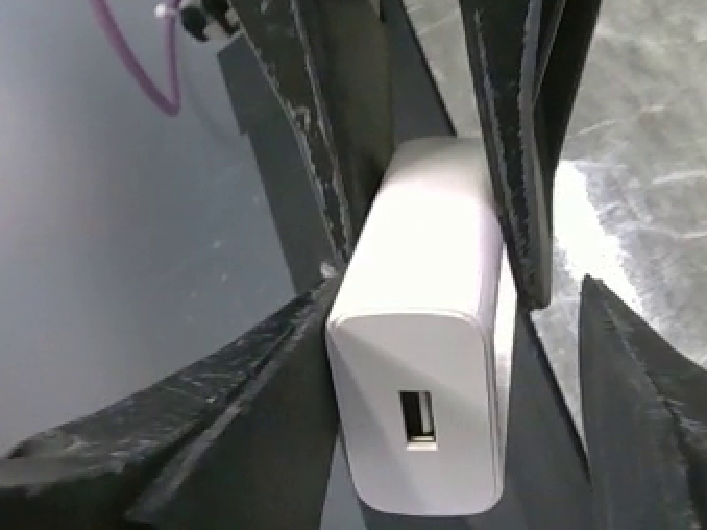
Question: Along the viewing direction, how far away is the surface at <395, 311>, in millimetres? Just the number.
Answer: 125

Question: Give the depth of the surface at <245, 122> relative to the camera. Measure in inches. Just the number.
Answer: 20.4

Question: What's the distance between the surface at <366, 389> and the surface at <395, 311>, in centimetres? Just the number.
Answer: 1.6

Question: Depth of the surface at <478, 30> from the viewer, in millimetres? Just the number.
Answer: 138

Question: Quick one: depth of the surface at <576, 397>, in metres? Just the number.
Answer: 0.375

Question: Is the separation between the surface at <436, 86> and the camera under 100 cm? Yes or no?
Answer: Yes.

